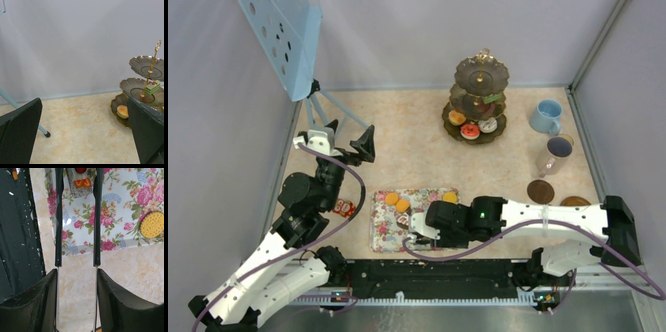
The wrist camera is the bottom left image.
need width of the orange round at (152, 224)
No need to be exact. 5 cm
Which of the floral tray at (128, 236) and the dark cake slice at (80, 192) is at the front, depth-wise? the dark cake slice
